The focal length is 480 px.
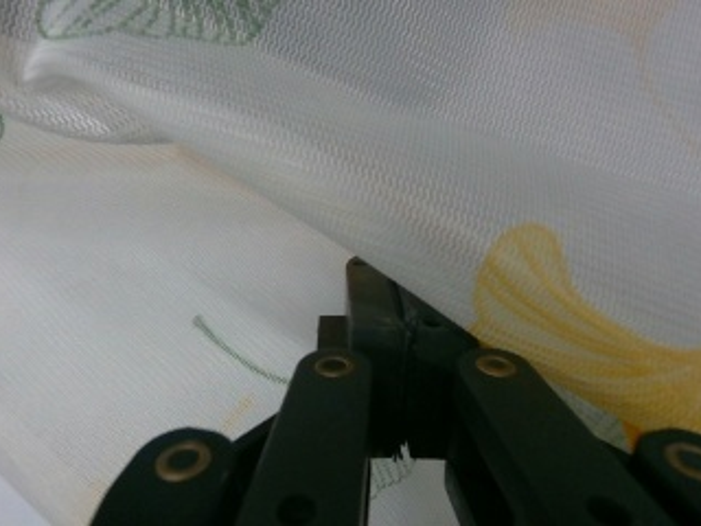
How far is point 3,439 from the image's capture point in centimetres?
13.1

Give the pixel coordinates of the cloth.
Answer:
[539, 165]

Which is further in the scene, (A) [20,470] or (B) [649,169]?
(A) [20,470]

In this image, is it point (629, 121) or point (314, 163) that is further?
point (629, 121)

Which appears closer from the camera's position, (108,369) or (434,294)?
(434,294)

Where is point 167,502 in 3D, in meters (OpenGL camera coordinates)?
(-0.018, -0.023, -0.046)

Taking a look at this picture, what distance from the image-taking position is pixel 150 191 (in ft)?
0.389

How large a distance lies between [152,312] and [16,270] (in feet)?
0.148

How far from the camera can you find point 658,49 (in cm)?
11.5

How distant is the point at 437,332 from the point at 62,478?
4.56 inches

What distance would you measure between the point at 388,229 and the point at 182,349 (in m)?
0.070

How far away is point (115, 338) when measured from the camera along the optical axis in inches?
5.01

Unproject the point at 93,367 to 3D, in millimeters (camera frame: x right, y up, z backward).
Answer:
(-70, -28, -128)

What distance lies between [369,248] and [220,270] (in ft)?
0.133

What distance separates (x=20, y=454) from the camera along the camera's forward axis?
0.130 meters

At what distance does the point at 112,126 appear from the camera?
0.337 ft

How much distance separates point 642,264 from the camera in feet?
0.276

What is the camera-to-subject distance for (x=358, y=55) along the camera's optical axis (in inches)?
3.80
